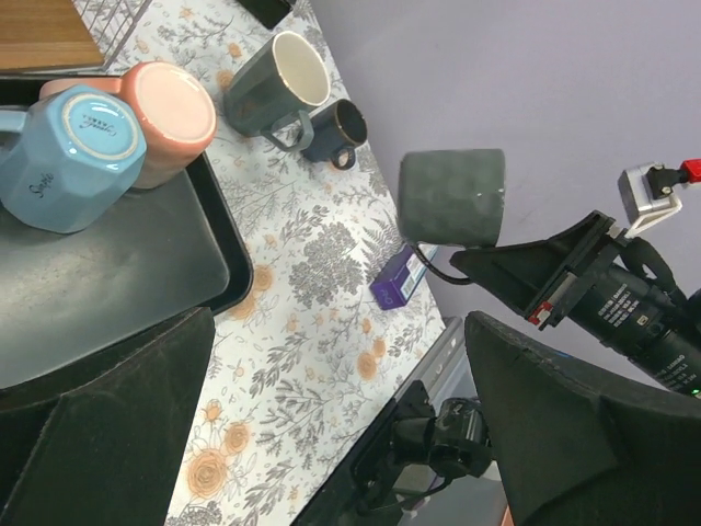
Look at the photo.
> If the pale blue mug were pushed toward the left edge of the photo, would it get horizontally farther from the handle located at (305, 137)?
Yes
> If you numbered the pale blue mug and the handle from right to left, which would get number 1: the pale blue mug or the handle?
The handle
> If you ran a tape measure from the lens to each object, which of the handle or the pale blue mug would give the smaller reading?
The pale blue mug
> To focus on the handle instead of the pale blue mug, should a photographer set the lens farther or nearer?
Farther
